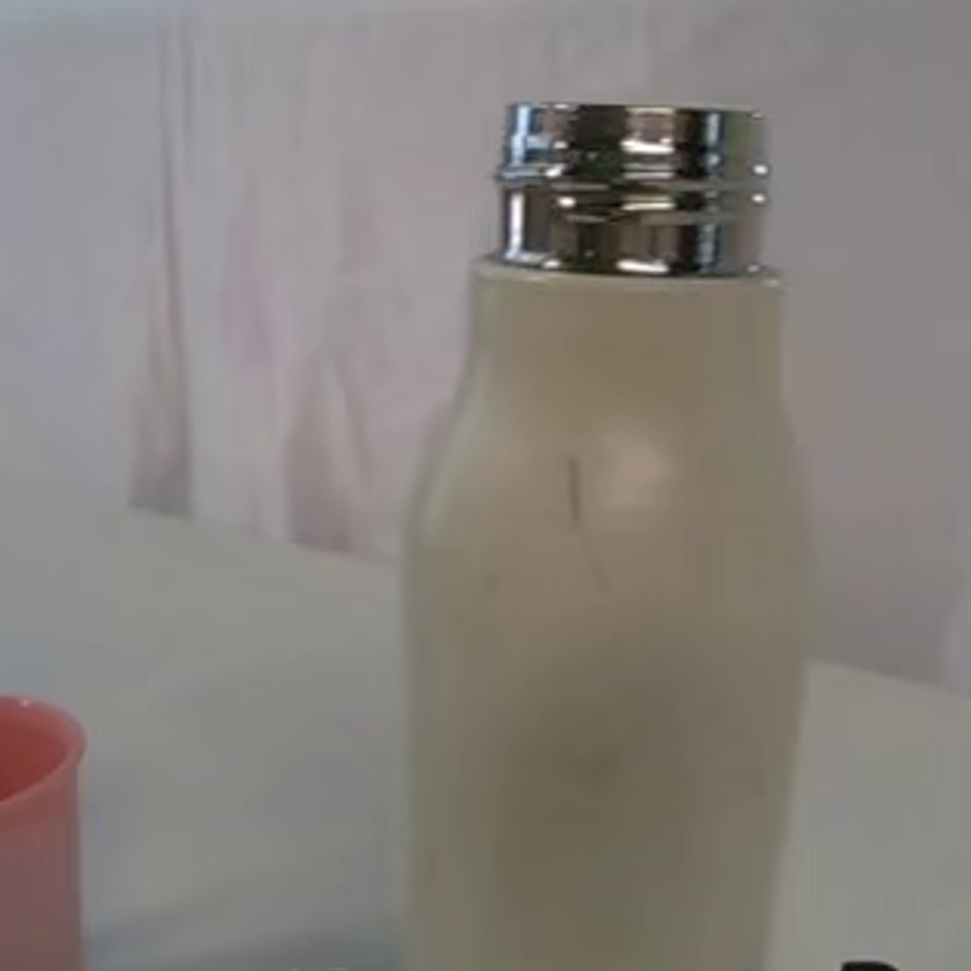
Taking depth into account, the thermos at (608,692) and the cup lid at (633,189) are 69 mm apart.
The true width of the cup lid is 21 mm.
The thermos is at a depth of 172 mm.
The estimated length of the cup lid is 37 mm.
